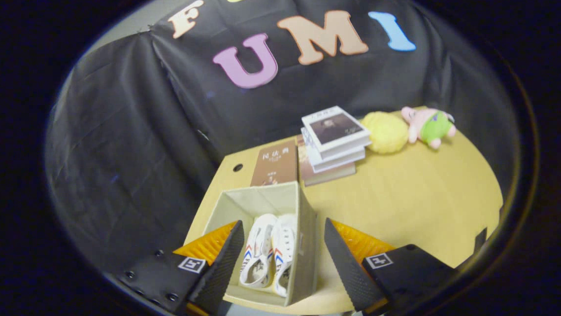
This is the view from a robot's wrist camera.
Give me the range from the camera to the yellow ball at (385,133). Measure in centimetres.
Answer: Approximately 40.8 cm.
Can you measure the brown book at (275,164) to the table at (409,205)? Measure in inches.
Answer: Close to 18.2 in.
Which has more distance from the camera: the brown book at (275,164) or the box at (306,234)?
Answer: The brown book is deeper.
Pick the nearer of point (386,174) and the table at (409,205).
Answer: The table at (409,205), I think.
